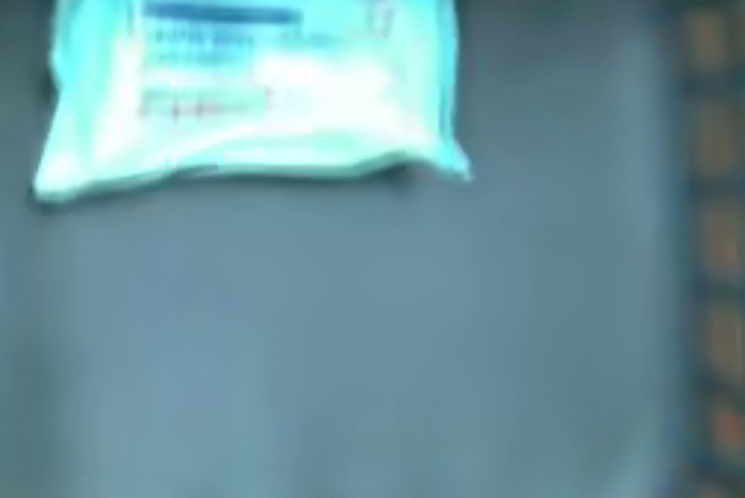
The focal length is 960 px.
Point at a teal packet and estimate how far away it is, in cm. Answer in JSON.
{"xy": [251, 45], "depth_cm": 26.7}
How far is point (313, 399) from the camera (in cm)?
29.9
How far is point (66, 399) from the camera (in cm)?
27.6
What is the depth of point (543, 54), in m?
0.32
